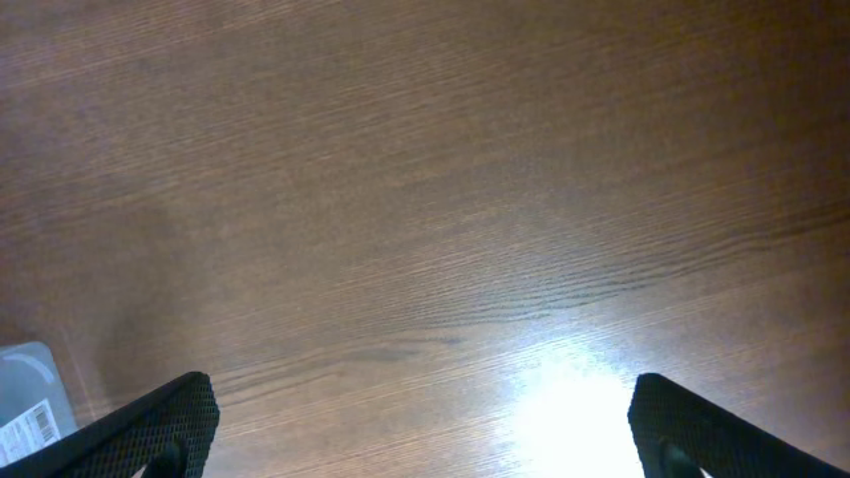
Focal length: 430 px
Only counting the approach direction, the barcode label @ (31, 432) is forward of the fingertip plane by 14 cm.
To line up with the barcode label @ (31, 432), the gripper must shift left.
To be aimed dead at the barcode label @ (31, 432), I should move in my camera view down.
